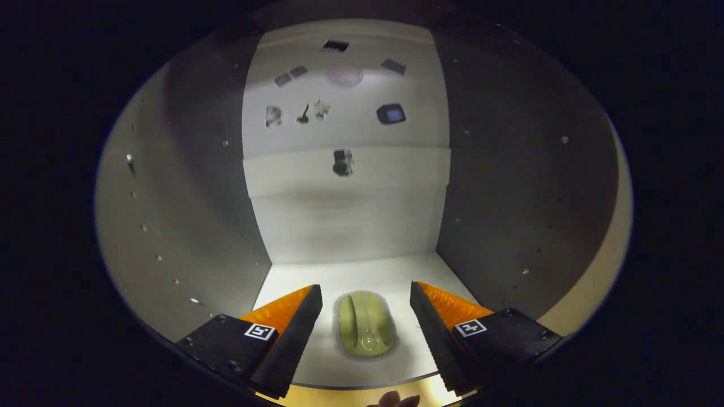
For pixel 512,216 versus the white floor panel at 350,271, the deeper object is the white floor panel at 350,271.
Along the optical axis, the cabinet at 350,226 lies beyond pixel 488,250 by 4 inches.
The 3D distance between the white floor panel at 350,271 and the cabinet at 350,226 comes to 3 inches.
The Euclidean distance from pixel 512,216 to pixel 328,188 measures 10 inches.
Pixel 328,188 sits 11 inches from the camera.
distance from pixel 488,250 to pixel 245,111 is roughly 17 inches
Given pixel 303,296 and pixel 444,238, the farther one from the lens is pixel 444,238.
